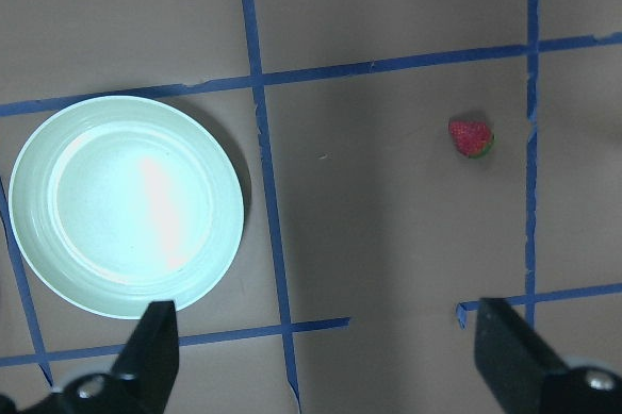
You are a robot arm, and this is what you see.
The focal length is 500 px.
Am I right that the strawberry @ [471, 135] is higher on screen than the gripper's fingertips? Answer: yes
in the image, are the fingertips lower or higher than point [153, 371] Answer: higher
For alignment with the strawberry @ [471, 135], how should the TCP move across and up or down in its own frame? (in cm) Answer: 13.5 centimeters to the right, then 3.1 centimeters up
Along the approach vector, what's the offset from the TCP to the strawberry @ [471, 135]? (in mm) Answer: 274 millimeters
